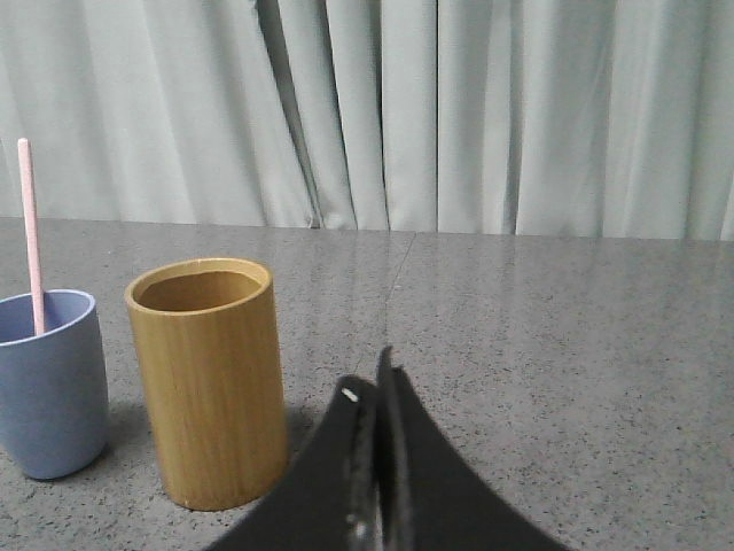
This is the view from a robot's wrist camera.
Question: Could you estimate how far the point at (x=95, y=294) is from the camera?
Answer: 0.651 meters.

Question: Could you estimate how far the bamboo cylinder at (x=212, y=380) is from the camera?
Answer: 0.305 meters.

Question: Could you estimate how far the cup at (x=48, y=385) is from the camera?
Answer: 0.336 meters.

